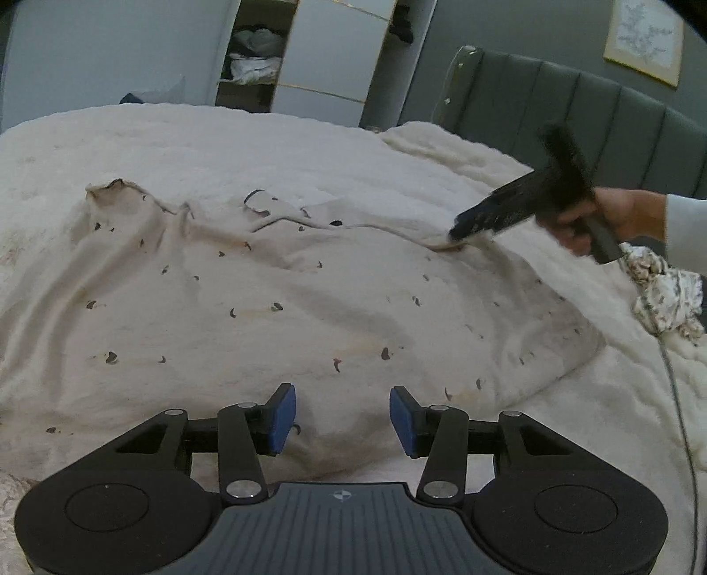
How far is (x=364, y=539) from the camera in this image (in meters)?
0.05

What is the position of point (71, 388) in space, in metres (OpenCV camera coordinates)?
(-0.135, 0.038, 0.117)

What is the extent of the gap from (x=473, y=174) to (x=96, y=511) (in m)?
1.01

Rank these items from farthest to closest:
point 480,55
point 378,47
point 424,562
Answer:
1. point 378,47
2. point 480,55
3. point 424,562

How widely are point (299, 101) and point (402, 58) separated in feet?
2.50

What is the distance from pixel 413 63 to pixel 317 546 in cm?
233.5

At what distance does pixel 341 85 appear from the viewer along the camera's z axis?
1.70m

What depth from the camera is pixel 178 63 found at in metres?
1.44

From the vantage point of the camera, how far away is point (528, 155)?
1054 millimetres

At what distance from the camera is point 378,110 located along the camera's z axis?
76.38 inches

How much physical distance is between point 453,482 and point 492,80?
1.64 meters

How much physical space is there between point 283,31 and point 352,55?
0.46 meters

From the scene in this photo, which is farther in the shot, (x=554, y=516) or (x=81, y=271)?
(x=81, y=271)

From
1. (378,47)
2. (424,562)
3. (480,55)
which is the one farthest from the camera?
(378,47)

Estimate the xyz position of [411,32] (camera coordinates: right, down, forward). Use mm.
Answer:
(419, -1794, 1538)

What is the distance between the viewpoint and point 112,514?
0.04 metres

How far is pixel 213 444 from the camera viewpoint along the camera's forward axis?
0.282 feet

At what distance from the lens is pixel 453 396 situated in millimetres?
185

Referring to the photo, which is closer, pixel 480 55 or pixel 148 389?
pixel 148 389

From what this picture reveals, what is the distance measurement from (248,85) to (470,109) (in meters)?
1.29

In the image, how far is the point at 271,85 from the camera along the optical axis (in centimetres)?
164.6

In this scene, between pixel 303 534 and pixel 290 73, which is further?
pixel 290 73

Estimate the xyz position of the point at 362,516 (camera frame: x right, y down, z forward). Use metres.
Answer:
(0.003, 0.037, 0.052)
